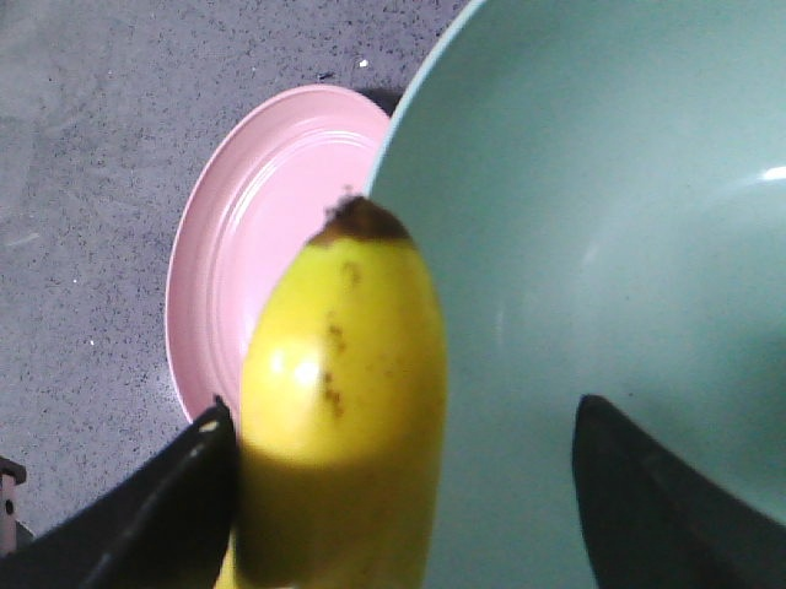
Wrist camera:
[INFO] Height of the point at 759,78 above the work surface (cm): 3.3
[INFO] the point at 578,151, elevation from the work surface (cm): 3.7
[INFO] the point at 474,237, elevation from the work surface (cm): 4.5
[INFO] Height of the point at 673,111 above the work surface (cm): 3.2
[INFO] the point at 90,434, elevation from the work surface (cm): 0.0
